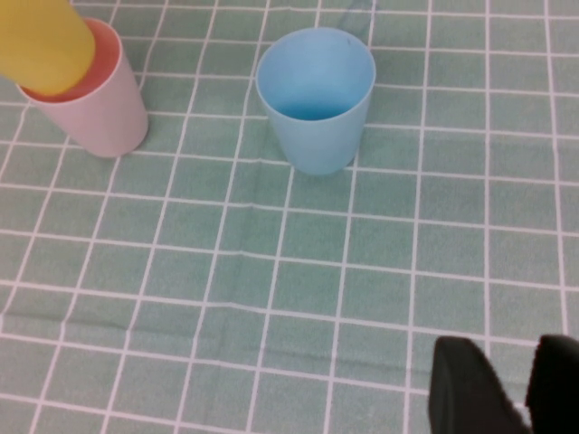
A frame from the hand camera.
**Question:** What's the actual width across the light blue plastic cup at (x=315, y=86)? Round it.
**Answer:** 8 centimeters

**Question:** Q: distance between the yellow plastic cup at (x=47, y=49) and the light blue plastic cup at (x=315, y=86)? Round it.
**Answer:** 18 centimeters

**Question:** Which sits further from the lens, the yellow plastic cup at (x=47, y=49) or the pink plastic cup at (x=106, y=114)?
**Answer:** the pink plastic cup

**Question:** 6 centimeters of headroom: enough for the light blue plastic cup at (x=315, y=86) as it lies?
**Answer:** no

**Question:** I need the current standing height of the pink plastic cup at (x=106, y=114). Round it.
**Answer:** 9 centimeters

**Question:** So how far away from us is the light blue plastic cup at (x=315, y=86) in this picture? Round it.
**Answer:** 41 centimeters

